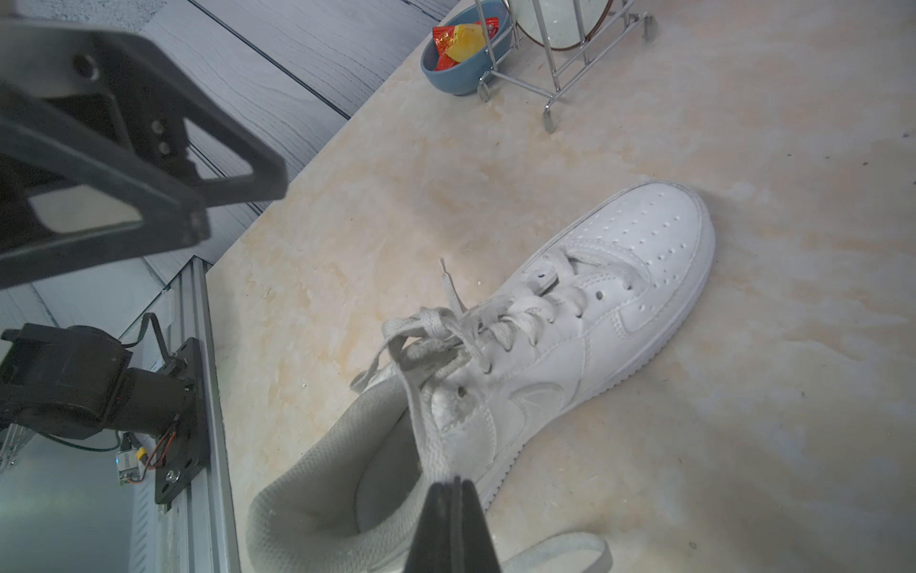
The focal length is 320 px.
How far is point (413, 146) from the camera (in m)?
0.41
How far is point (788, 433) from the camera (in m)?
0.15
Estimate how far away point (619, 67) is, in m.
0.30
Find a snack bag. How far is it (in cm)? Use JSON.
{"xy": [459, 40], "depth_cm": 37.8}
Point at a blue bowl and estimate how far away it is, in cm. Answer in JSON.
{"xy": [456, 80], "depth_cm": 36.9}
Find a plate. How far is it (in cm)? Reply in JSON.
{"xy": [555, 22], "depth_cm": 29.5}
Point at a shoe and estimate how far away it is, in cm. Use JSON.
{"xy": [501, 365], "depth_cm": 13.6}
